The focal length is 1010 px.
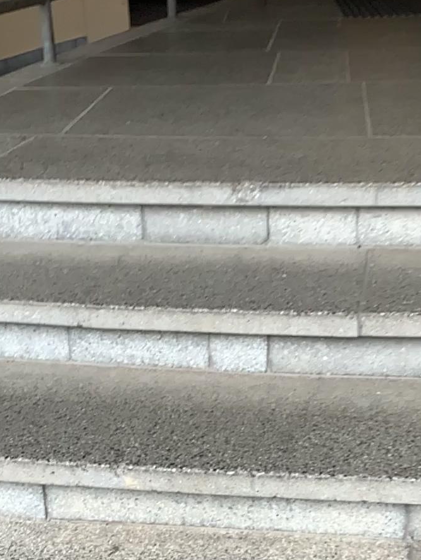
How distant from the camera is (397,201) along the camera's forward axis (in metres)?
2.03

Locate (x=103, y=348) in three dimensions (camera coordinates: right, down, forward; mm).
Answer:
(-205, 133, 1941)

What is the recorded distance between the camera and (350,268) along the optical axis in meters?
1.89

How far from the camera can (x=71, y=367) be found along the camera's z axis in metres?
1.92

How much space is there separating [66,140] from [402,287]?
105cm

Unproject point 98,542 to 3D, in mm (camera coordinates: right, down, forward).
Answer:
(-185, 434, 1635)

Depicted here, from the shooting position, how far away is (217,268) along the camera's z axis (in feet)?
6.41

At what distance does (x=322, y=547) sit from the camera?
1.58 meters

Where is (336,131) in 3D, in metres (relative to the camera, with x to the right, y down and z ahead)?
(0.30, -0.35, 2.43)

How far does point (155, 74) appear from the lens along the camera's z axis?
3.47m

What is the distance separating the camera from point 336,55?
3.70 metres

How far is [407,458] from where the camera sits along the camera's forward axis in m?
1.59

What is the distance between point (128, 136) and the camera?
8.18ft
